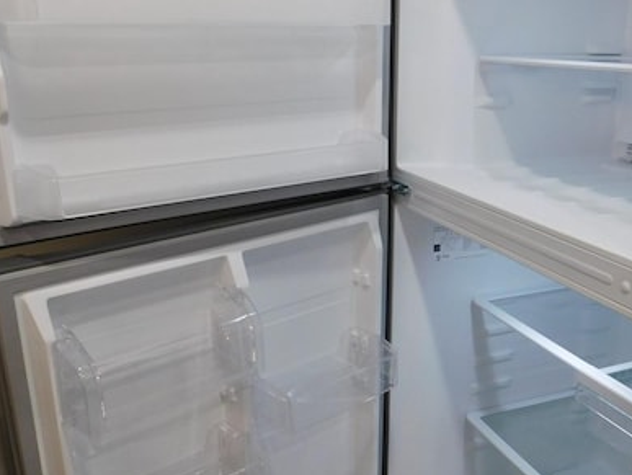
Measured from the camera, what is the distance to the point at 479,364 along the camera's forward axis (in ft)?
4.88

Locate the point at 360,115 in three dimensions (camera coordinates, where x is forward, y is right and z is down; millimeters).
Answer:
(1125, 79, -215)

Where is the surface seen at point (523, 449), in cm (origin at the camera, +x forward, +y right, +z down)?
(149, 50, 51)

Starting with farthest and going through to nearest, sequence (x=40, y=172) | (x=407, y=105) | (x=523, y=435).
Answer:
(x=523, y=435) > (x=407, y=105) > (x=40, y=172)

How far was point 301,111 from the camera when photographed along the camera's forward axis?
3.44 feet

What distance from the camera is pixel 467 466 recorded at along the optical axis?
5.07 ft

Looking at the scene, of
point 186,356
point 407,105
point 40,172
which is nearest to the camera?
point 40,172

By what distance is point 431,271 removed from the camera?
1350 millimetres

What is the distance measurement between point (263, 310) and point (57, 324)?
0.35m

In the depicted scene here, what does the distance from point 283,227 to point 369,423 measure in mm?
481

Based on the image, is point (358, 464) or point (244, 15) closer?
point (244, 15)

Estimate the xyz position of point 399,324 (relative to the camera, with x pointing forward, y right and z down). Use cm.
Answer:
(134, 18, 19)

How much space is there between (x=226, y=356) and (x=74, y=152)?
388 millimetres

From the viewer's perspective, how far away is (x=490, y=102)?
51.4 inches

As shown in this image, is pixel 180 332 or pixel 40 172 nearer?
pixel 40 172

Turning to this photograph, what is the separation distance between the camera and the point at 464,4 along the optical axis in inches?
48.7

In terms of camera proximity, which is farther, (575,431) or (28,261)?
(575,431)

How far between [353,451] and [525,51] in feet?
2.97

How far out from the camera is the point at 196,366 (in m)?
1.03

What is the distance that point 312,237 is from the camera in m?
1.14

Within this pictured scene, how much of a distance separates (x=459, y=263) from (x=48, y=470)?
886 millimetres

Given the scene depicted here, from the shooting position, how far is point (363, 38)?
108 cm

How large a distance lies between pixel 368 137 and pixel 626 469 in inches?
38.7
